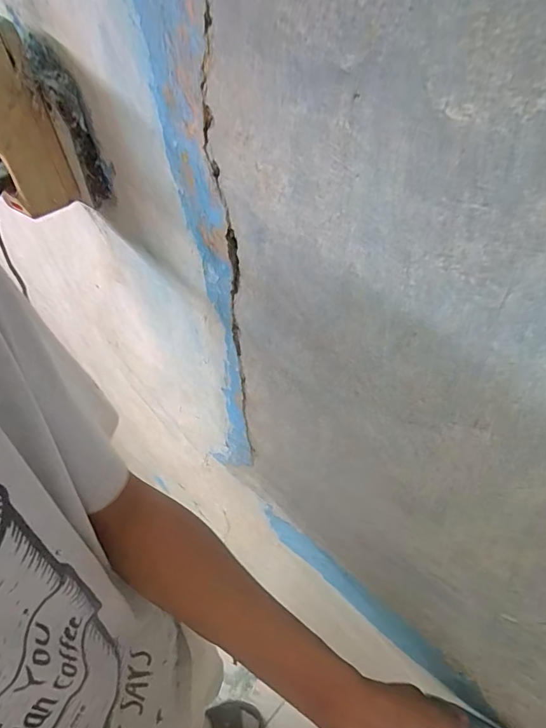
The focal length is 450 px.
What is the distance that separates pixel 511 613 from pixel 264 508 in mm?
295

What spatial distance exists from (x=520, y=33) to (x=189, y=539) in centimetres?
37.8

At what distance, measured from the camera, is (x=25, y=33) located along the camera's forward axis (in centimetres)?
30.9

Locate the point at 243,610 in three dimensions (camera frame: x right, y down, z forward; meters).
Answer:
(-0.026, 0.216, 0.373)

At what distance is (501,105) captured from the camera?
0.495 ft

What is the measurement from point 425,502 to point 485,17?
0.249 metres

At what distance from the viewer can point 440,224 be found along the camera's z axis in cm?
18.5

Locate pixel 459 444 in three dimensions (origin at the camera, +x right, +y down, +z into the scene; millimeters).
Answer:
(101, 45, 245)

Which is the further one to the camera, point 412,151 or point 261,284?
point 261,284

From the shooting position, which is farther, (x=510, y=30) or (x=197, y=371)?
(x=197, y=371)

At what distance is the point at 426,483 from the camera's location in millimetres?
284

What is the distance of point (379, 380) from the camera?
0.261m

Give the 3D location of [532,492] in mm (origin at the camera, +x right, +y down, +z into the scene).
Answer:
(131, 66, 228)

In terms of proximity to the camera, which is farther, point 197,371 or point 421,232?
point 197,371

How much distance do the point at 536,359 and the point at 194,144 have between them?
20.0 centimetres

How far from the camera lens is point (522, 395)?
0.662 feet

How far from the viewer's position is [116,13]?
0.243 m

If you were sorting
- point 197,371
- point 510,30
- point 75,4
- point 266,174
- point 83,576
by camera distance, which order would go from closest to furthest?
point 510,30, point 266,174, point 75,4, point 83,576, point 197,371

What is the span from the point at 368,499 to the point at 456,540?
0.070m

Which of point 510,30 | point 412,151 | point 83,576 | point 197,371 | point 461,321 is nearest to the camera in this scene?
point 510,30

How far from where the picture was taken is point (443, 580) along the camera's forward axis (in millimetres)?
341

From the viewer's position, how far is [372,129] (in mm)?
182

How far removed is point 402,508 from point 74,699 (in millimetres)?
281
